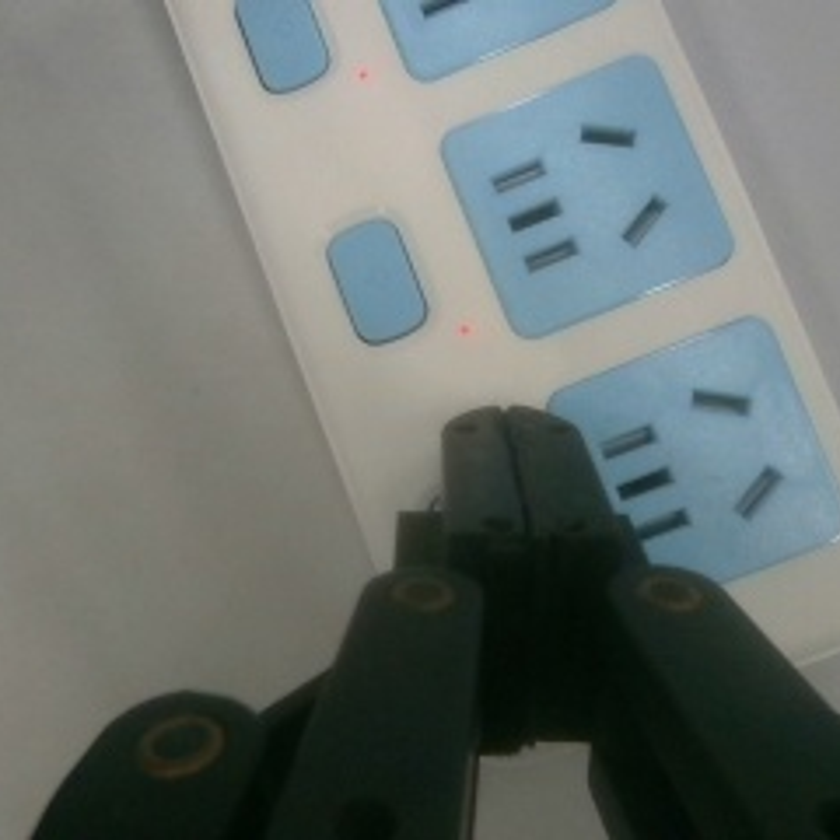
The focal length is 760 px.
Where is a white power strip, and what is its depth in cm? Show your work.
Location: (505, 232)
Endpoints: (312, 397), (758, 230)
Size in the image = sqrt((758 - 312)**2 + (397 - 230)**2) = 476 px
Physical size ~ 6.9 cm
Distance from the camera = focal length * physical size / size in the image = 760 * 6.9 / 476 = 11.0 cm
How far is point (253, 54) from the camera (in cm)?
11.7
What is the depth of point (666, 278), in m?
0.109
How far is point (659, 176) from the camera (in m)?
0.110
